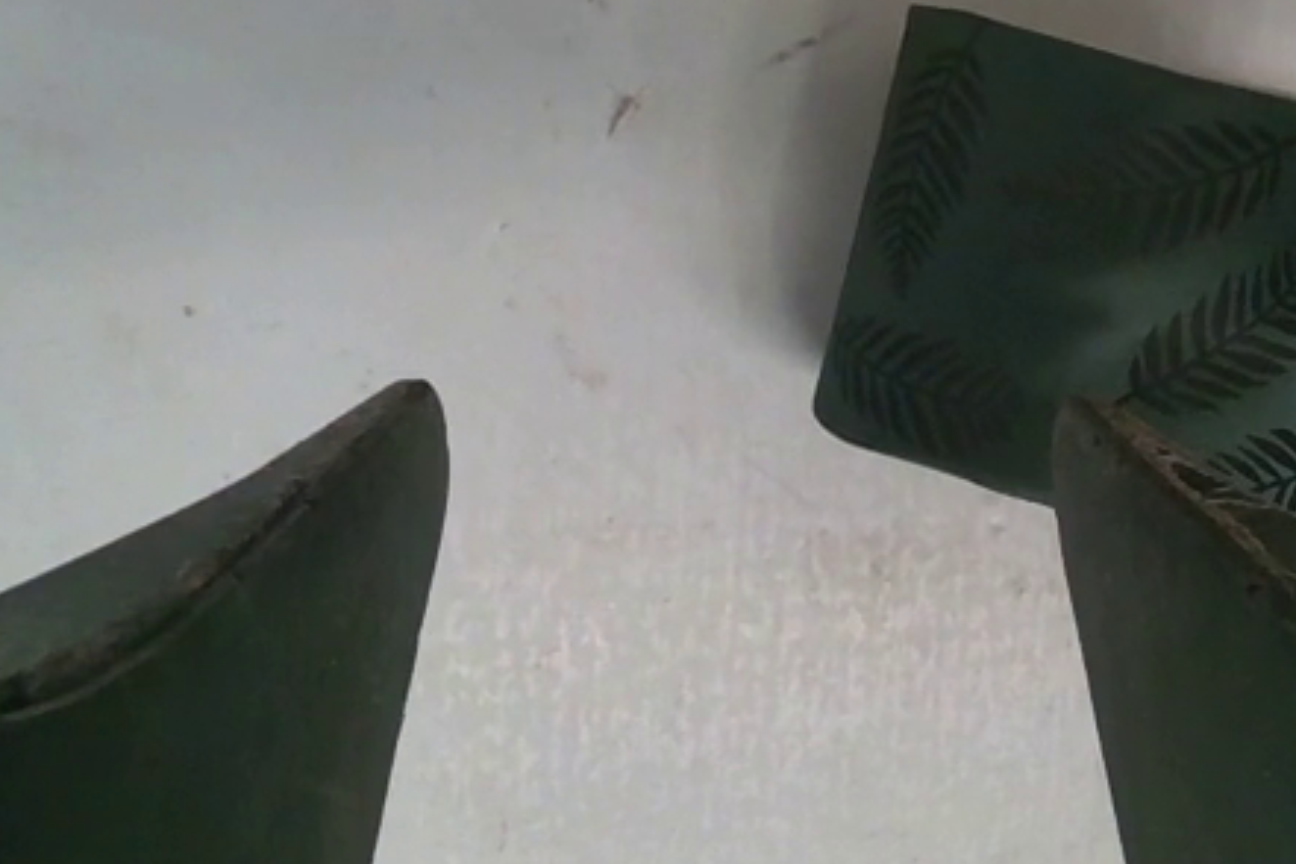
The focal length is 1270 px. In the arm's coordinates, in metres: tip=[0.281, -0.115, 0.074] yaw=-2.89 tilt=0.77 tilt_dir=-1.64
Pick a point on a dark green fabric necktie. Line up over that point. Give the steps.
Dark green fabric necktie: pixel (1159, 242)
Going straight down, the gripper lands at: (626, 319)
Offset right in the picture ≈ 0.067 m
Offset up in the picture ≈ 0.017 m
Picture right, in the arm's axes = (cos(yaw), sin(yaw)) = (cos(-2.89), sin(-2.89)) = (-0.969, -0.249)
Picture up, in the arm's axes = (-sin(yaw), cos(yaw)) = (0.249, -0.969)
Move = offset right × picture right + offset up × picture up = 0.067 × (-0.969, -0.249) + 0.017 × (0.249, -0.969) = (-0.061, -0.033) m
New position = tip + move = (0.281, -0.115) + (-0.061, -0.033) = (0.220, -0.148) m
Length of the move = √((-0.061)² + (-0.033)²) = 0.069 m
Already lined up (within 0.02 m)? 0.069 ≥ 0.02, so no
